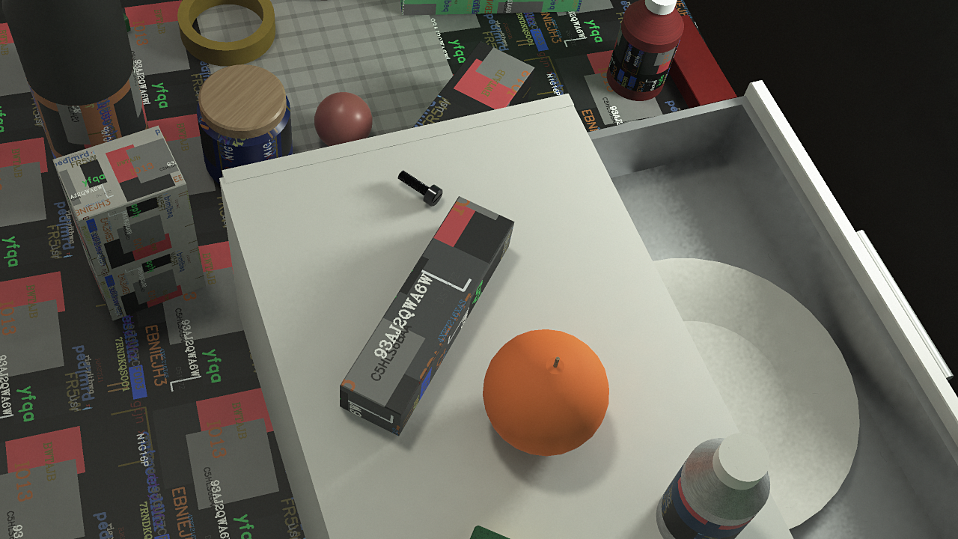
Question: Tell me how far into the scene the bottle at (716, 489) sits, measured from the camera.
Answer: ~67.3 centimetres.

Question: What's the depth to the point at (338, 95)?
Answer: ~111.1 centimetres.

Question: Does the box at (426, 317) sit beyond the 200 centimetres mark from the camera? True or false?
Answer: False.

